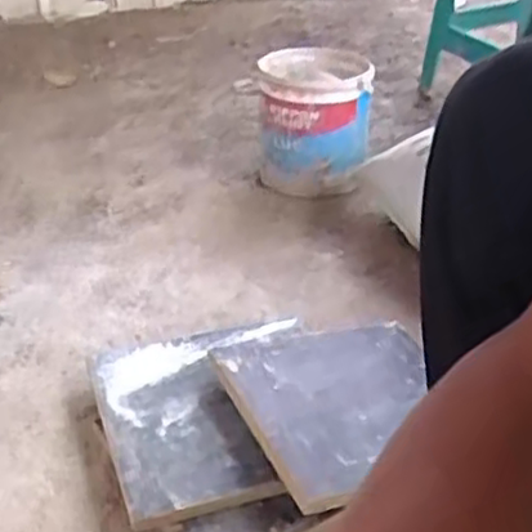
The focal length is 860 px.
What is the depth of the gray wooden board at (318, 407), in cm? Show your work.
Endpoints: (212, 362), (424, 363)
True size: about 22.6 cm
Size in pixels = sqrt((424 - 212)^2 + (363 - 362)^2) = 212 px
Depth = focal length * true size / size in pixels = 860 * 22.6 / 212 = 91.7 cm
